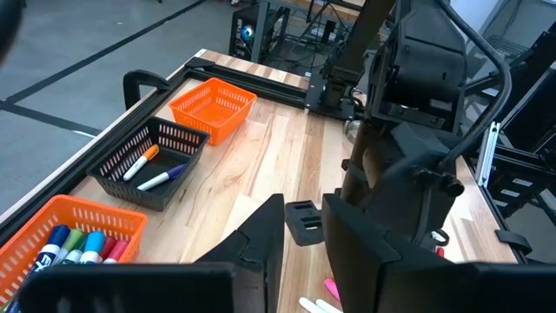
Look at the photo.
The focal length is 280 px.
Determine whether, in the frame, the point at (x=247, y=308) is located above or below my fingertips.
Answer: below
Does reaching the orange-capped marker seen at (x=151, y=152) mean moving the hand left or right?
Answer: left
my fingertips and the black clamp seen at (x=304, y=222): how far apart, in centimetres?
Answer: ~22.2 cm
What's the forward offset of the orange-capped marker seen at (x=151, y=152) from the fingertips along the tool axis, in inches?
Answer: ~13.8 in
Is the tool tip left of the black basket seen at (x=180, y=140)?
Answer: no
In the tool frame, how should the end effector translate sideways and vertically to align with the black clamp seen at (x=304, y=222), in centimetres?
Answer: right by 1.8 cm, down by 12.4 cm
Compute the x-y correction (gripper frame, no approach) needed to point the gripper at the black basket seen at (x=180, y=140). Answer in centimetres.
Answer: left by 18.4 cm, down by 8.1 cm
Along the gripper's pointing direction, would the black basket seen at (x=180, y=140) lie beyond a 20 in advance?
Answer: no
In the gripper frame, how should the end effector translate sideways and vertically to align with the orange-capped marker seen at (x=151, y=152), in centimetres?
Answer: left by 22.7 cm, down by 9.6 cm
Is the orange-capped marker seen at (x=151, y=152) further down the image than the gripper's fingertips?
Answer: no
